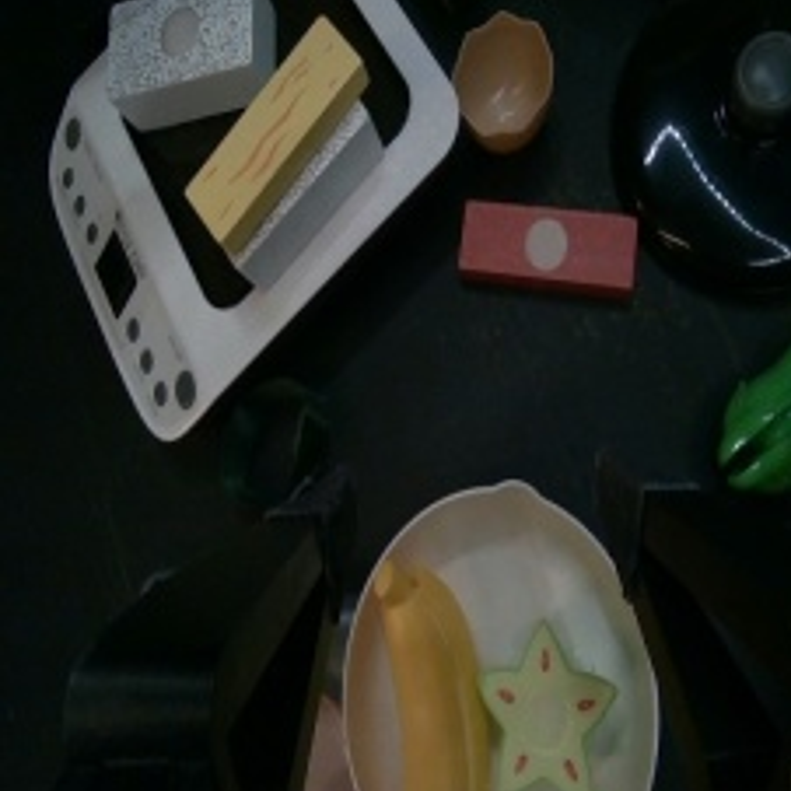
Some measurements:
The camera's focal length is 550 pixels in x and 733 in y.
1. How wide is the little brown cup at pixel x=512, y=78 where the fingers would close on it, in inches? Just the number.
1.7
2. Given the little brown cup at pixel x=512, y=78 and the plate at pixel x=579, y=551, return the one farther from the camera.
little brown cup
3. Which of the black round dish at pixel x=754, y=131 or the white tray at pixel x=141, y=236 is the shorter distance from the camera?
black round dish
